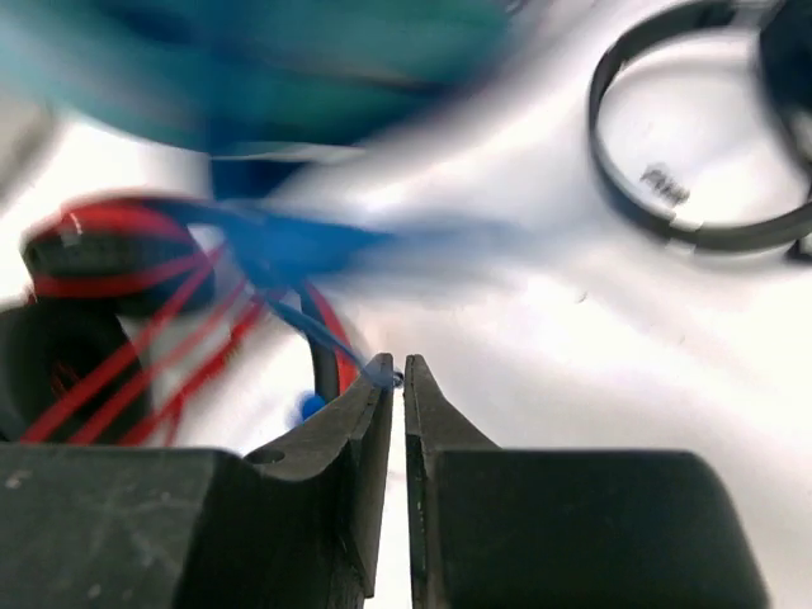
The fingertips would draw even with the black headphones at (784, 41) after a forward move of 196 mm.
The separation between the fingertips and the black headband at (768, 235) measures 197 mm.
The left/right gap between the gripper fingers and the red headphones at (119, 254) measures 131 mm to the left.
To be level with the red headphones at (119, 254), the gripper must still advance 79 mm.
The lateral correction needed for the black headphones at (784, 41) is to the right.
